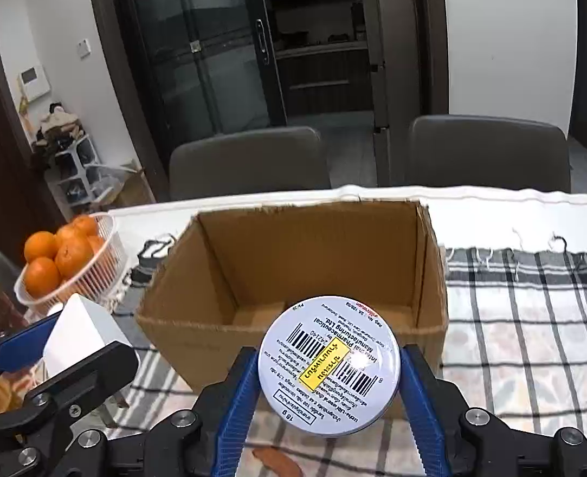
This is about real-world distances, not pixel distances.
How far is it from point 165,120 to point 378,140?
3.774ft

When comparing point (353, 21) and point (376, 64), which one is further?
point (353, 21)

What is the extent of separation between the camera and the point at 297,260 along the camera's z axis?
36.2 cm

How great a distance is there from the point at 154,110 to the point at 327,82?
200.8cm

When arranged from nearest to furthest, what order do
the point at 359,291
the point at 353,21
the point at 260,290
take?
the point at 359,291, the point at 260,290, the point at 353,21

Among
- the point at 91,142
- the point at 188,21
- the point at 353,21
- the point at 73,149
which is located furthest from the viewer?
the point at 353,21

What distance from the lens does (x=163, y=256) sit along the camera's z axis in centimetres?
58.0

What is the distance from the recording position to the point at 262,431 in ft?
0.963

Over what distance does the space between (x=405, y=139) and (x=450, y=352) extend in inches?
58.21

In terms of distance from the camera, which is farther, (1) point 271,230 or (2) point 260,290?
(2) point 260,290

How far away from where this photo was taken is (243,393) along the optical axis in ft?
0.301

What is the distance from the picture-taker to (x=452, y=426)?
67 mm

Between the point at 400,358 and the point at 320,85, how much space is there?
341.1cm

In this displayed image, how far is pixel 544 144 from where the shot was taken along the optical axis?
0.535 metres

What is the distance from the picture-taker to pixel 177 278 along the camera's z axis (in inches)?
12.06

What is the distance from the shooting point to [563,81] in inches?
37.60

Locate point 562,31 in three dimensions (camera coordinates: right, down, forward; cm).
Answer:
(104.7, -89.7, 82.3)

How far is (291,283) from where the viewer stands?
15.17 inches

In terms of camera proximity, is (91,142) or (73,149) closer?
(73,149)

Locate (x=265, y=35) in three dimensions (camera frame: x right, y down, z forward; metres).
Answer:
(-0.143, -0.900, 1.283)

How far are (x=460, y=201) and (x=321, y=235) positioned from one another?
342 millimetres

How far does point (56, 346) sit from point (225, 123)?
5.402 feet

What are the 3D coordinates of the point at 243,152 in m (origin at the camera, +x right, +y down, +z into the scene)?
(-0.107, -0.183, 0.688)
